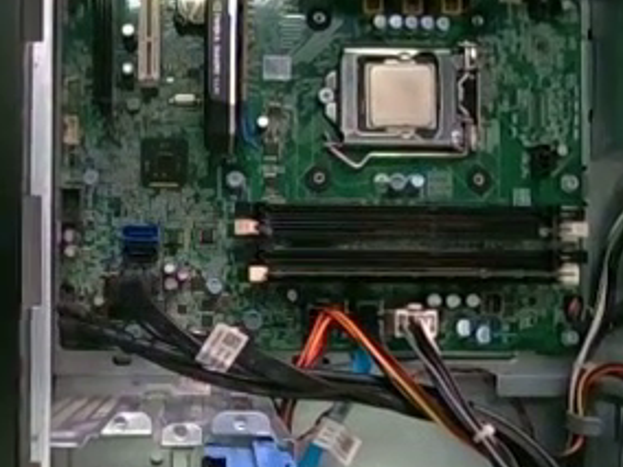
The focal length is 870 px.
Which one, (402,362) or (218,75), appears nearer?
(218,75)

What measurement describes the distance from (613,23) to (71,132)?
0.253m

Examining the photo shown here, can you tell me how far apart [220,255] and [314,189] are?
0.053 metres

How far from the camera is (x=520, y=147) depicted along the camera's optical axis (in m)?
0.422

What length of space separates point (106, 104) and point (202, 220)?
6.9cm

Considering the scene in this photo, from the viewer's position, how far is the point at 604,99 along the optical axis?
426mm

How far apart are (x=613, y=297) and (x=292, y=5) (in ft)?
0.663

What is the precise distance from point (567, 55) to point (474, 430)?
188 millimetres

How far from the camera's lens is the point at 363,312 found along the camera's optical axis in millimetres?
384

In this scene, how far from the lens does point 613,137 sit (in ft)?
1.364

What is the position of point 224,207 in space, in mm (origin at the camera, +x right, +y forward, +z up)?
(-40, 400, 12)

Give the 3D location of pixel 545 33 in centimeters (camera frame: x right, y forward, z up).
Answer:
(10.9, 42.8, 9.3)

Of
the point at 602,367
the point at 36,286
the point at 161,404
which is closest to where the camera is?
the point at 36,286

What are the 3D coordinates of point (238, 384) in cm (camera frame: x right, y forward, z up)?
(-2.9, 33.4, -5.9)

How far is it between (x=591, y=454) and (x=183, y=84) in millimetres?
249

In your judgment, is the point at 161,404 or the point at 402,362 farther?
the point at 402,362

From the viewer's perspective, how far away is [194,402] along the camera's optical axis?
0.339 metres

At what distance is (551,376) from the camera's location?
16.53 inches

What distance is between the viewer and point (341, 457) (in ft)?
1.181

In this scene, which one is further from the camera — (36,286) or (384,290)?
(384,290)

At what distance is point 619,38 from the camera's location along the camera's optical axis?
41.4 centimetres

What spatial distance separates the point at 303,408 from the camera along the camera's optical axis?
0.361 meters

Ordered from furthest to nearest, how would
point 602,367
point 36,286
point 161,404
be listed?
point 602,367 → point 161,404 → point 36,286
